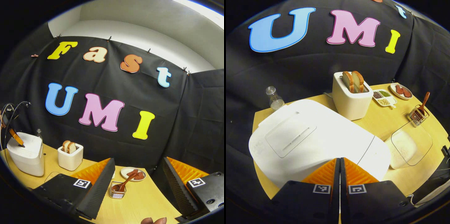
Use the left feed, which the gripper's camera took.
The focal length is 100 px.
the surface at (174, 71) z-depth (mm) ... 979
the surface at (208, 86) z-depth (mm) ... 632
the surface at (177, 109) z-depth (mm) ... 936
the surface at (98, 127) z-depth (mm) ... 877
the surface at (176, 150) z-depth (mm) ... 762
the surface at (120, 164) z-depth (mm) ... 871
